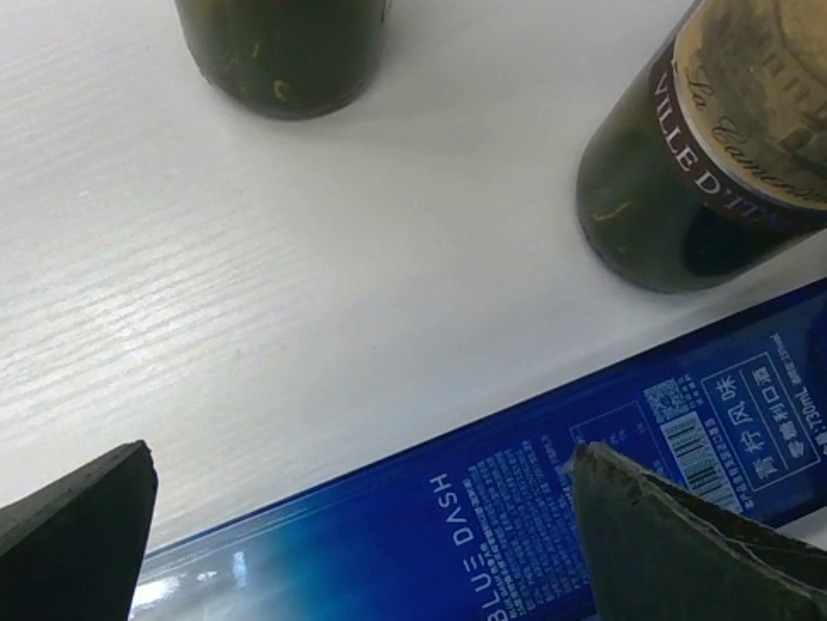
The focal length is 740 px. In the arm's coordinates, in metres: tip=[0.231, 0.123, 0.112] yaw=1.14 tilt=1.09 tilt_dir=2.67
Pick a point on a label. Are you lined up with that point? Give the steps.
Label: pixel (810, 111)
Spot straight below the gripper: (345, 474)
Gap right in the picture ≈ 0.096 m
Gap up in the picture ≈ 0.074 m
Picture right, in the arm's axes = (cos(yaw), sin(yaw)) = (cos(1.14), sin(1.14)) = (0.418, 0.909)
Picture up, in the arm's axes = (-sin(yaw), cos(yaw)) = (-0.909, 0.418)
Move = gap right × picture right + gap up × picture up = 0.096 × (0.418, 0.909) + 0.074 × (-0.909, 0.418) = (-0.027, 0.118) m
New position = tip + move = (0.231, 0.123) + (-0.027, 0.118) = (0.204, 0.241) m
Length of the move = √((-0.027)² + 0.118²) = 0.121 m
Lined up (within 0.02 m)? 0.121 ≥ 0.02, so no
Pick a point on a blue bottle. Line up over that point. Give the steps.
Blue bottle: pixel (319, 609)
Spot straight below the gripper: (345, 474)
Gap right in the picture ≈ -0.006 m
Gap up in the picture ≈ -0.035 m
Picture right, in the arm's axes = (cos(yaw), sin(yaw)) = (cos(1.14), sin(1.14)) = (0.418, 0.909)
Picture up, in the arm's axes = (-sin(yaw), cos(yaw)) = (-0.909, 0.418)
Move = gap right × picture right + gap up × picture up = -0.006 × (0.418, 0.909) + (-0.035) × (-0.909, 0.418) = (0.029, -0.020) m
New position = tip + move = (0.231, 0.123) + (0.029, -0.020) = (0.260, 0.103) m
Length of the move = √(0.029² + (-0.020)²) = 0.035 m
Lined up before the move (within 0.02 m)? 0.035 ≥ 0.02, so no
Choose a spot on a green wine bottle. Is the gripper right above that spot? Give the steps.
Green wine bottle: pixel (283, 21)
Spot straight below the gripper: (345, 474)
Gap right in the picture ≈ -0.020 m
Gap up in the picture ≈ 0.132 m
Picture right, in the arm's axes = (cos(yaw), sin(yaw)) = (cos(1.14), sin(1.14)) = (0.418, 0.909)
Picture up, in the arm's axes = (-sin(yaw), cos(yaw)) = (-0.909, 0.418)
Move = gap right × picture right + gap up × picture up = -0.020 × (0.418, 0.909) + 0.132 × (-0.909, 0.418) = (-0.128, 0.037) m
New position = tip + move = (0.231, 0.123) + (-0.128, 0.037) = (0.103, 0.160) m
Length of the move = √((-0.128)² + 0.037²) = 0.133 m
Lined up (within 0.02 m)? 0.133 ≥ 0.02, so no
